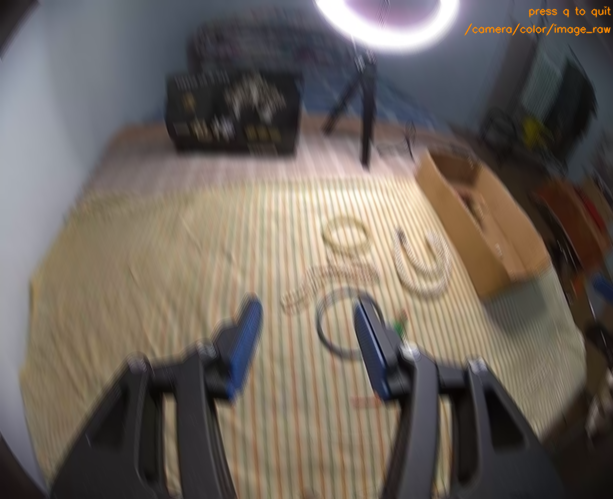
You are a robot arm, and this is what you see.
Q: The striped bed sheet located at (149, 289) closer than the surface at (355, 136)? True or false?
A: true
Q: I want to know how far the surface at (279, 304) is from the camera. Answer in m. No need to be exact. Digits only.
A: 0.24
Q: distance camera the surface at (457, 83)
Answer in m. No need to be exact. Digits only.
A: 1.33
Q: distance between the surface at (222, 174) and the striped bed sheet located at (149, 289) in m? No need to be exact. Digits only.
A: 0.21
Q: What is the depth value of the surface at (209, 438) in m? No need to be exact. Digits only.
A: 0.04
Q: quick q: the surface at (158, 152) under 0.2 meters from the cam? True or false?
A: false
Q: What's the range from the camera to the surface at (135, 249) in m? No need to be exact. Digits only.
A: 0.24
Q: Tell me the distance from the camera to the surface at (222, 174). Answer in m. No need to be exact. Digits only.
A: 0.34
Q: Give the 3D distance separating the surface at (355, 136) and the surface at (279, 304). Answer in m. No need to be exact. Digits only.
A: 0.40
